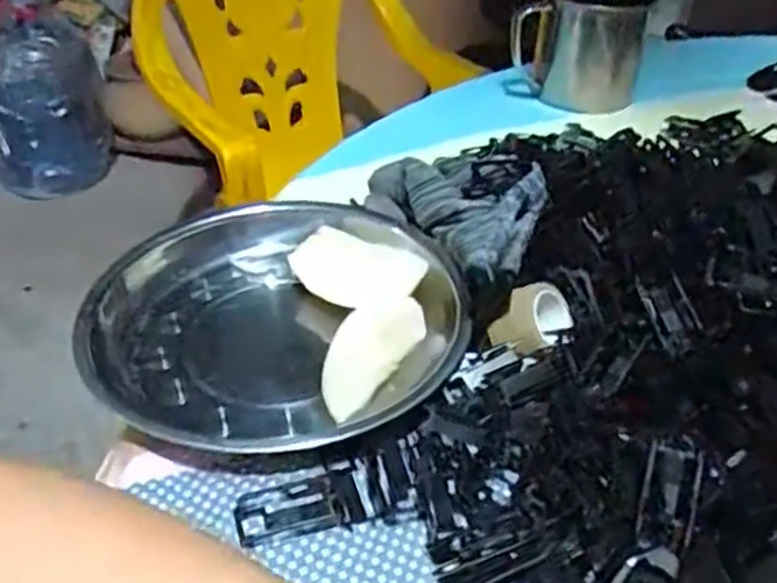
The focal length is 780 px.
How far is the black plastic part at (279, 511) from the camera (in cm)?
31.4
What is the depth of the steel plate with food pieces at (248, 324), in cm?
39.5
